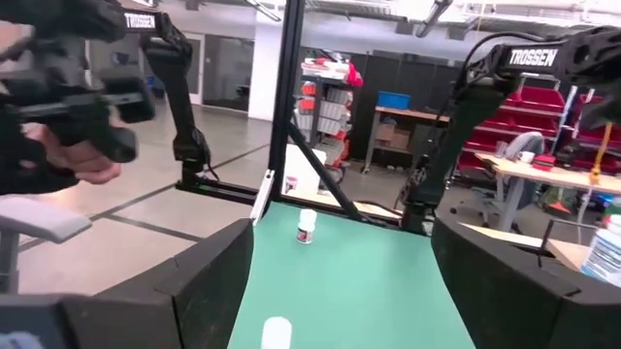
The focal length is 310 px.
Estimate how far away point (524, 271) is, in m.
0.067
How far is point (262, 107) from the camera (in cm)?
512.1
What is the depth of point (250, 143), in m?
4.390
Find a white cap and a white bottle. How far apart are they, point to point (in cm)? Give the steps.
White cap: at (277, 326), depth ~ 35.6 cm
White bottle: at (307, 213), depth ~ 65.9 cm
Difference in the image plane ~ 9.7 cm
Depth difference = 65.9 - 35.6 = 30.3 cm
Distance = sqrt(difference in the image plane**2 + depth difference**2) = sqrt(9.7**2 + 30.3**2) = 31.8 cm
